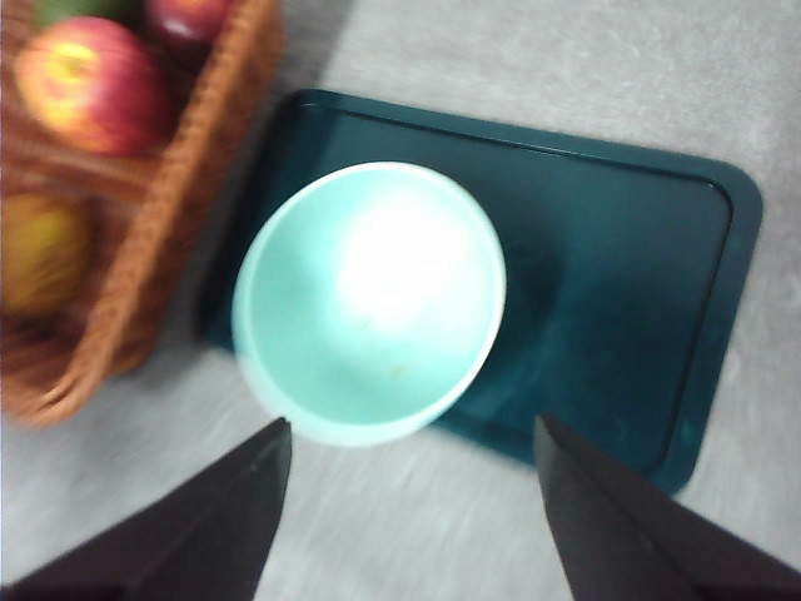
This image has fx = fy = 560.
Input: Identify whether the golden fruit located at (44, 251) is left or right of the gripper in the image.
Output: Easy: left.
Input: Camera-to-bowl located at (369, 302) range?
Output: I'd estimate 0.304 m.
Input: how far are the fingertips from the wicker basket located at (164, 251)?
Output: Something like 0.232 m.
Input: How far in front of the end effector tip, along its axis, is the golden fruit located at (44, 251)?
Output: 0.194 m along the approach axis.
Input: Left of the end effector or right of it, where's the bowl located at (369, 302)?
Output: Easy: left.
